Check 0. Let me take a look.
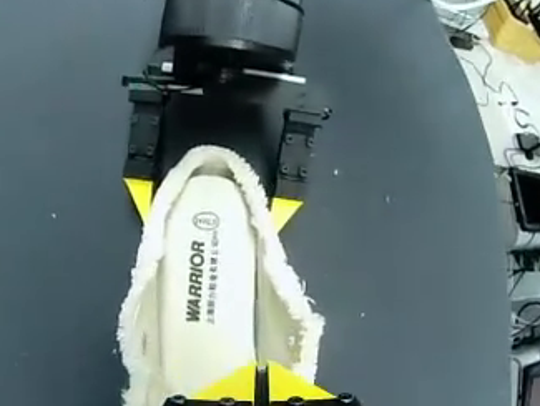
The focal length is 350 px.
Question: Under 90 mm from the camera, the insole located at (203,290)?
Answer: Nope

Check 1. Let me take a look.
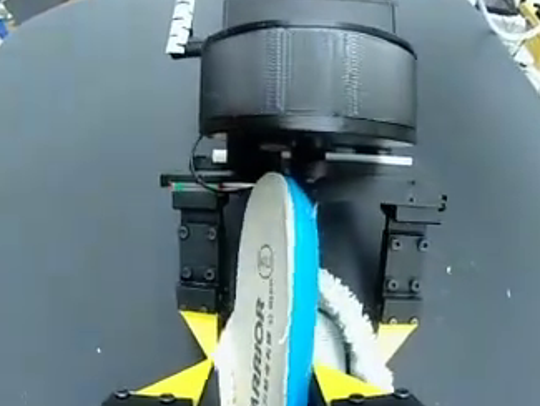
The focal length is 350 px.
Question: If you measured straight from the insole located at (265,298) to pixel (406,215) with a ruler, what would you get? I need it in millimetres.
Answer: 78 mm

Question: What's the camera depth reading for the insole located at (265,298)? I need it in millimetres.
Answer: 105 mm

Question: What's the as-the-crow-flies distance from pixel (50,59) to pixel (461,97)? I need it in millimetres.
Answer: 439 mm

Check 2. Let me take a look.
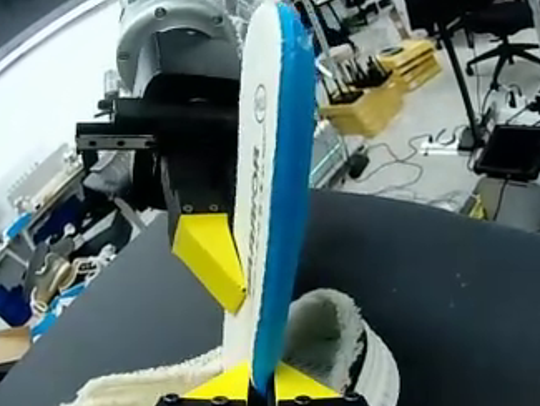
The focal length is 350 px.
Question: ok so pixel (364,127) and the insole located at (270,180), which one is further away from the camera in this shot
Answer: Pixel (364,127)

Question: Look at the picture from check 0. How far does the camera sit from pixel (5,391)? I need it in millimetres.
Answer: 180 mm

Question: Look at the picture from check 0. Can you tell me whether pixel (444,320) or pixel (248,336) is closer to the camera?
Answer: Pixel (248,336)

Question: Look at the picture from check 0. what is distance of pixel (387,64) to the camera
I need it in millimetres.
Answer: 333 mm

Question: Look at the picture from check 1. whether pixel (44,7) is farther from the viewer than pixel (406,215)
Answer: Yep

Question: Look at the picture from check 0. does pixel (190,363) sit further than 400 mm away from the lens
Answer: Nope

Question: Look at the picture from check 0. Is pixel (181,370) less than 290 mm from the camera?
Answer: Yep

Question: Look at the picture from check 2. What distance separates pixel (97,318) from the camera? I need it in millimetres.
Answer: 403 mm

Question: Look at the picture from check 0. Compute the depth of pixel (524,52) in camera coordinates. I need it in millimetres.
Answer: 1613 mm

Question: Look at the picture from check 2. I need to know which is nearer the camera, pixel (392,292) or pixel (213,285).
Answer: Pixel (213,285)

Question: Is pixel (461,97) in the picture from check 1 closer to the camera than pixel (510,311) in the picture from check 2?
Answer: Nope

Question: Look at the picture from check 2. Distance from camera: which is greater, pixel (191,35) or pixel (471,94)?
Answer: Pixel (471,94)

